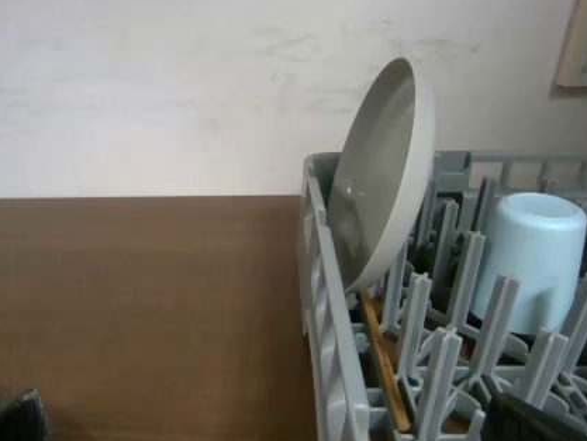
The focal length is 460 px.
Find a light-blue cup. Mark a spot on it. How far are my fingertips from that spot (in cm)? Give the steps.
Where the fingertips would meet: at (261, 414), depth ≈ 9.5 cm
Light-blue cup: at (537, 221), depth ≈ 30.0 cm
Ahead = object depth - fingertip depth = 30.0 - 9.5 = 20.5 cm
Right of the fingertips ≈ 18.2 cm
Down from the fingertips ≈ -5.1 cm
Straight-line distance = √(ahead² + right² + down²) = √(20.5² + 18.2² + (-5.1)²) = 27.9 cm
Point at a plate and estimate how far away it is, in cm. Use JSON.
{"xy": [361, 189], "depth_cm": 41.1}
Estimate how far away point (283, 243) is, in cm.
51.5
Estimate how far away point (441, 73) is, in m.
0.542
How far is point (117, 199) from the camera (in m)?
0.630
